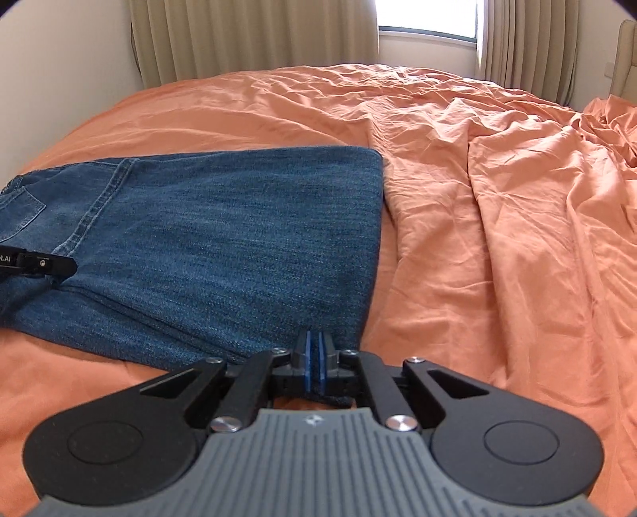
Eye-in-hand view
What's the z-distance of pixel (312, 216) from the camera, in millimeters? about 210 mm
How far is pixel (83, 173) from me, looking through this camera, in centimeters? about 30.9 cm
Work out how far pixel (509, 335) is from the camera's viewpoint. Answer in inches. about 4.8 in
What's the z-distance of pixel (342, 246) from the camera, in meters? about 0.185 m
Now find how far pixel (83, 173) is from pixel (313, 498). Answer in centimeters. about 46.1 cm
